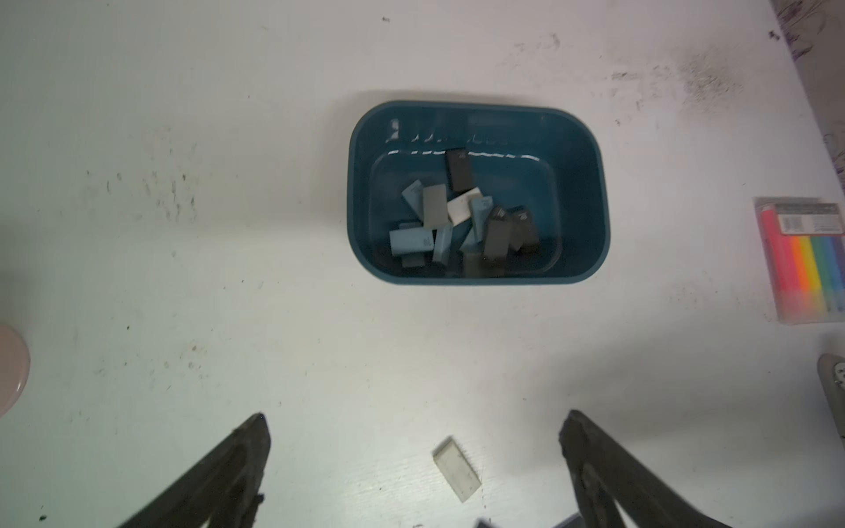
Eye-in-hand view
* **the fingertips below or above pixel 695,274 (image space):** below
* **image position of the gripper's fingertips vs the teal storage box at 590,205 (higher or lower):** lower
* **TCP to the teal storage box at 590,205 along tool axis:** 229 mm
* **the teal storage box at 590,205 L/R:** right
